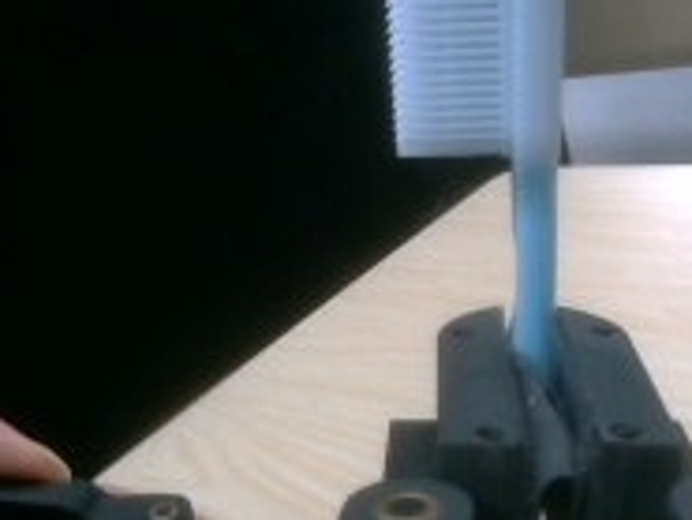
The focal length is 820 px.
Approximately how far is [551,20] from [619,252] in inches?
15.51

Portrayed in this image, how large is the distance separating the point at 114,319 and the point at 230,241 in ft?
0.742

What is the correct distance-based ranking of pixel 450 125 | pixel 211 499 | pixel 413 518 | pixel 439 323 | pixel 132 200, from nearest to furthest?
pixel 413 518 → pixel 450 125 → pixel 211 499 → pixel 439 323 → pixel 132 200

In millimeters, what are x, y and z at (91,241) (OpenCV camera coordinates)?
(-353, -24, 1209)

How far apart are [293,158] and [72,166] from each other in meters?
0.374

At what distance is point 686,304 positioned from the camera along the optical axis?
38.2cm

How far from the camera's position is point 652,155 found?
2.176 meters

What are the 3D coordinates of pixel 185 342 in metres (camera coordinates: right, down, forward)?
(-0.248, 0.132, 1.319)

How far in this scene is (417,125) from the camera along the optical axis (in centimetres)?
10.1

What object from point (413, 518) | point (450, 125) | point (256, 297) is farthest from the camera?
point (256, 297)

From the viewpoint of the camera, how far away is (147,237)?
4.156ft

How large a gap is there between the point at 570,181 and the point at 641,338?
8.61 inches

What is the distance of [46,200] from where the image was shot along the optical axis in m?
1.164

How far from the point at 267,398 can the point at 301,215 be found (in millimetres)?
995

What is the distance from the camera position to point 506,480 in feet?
0.245

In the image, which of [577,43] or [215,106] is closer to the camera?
[215,106]

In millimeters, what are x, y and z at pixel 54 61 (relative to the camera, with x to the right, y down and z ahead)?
(-382, -261, 1161)

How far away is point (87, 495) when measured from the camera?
149 mm

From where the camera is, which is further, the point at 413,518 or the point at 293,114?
the point at 293,114

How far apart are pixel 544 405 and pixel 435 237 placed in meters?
0.485

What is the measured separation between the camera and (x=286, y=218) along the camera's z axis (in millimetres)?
1422

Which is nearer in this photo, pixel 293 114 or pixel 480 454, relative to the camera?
pixel 480 454

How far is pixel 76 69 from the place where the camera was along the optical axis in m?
1.182
